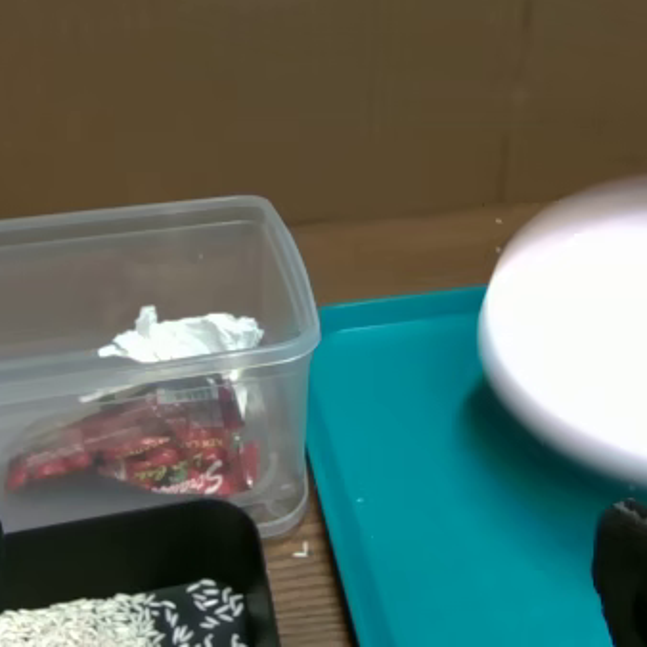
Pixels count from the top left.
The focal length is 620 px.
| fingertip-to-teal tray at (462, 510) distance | 23.6 cm |
